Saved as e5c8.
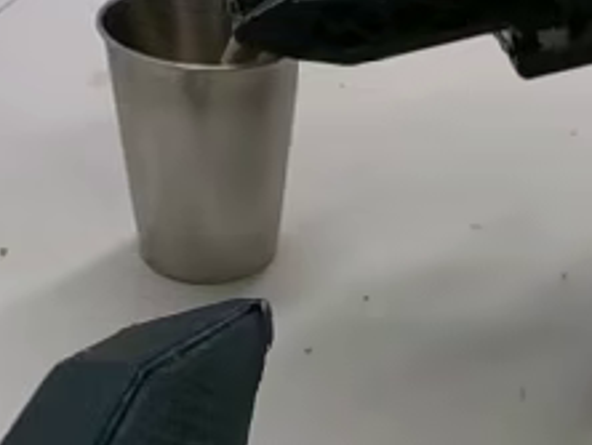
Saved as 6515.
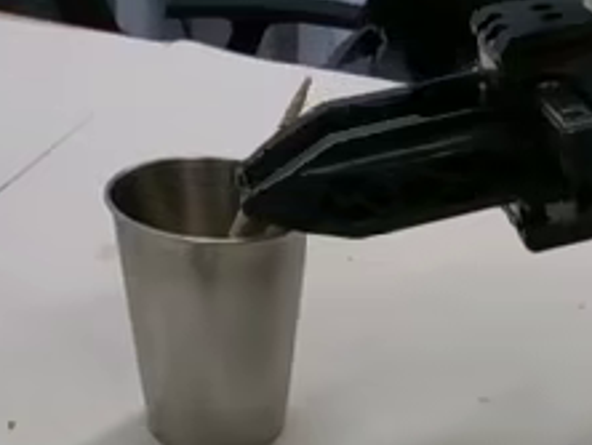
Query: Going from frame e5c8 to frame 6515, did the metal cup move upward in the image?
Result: no
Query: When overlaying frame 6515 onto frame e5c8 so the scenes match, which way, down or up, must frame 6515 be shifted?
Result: up
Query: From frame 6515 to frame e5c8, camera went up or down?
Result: down
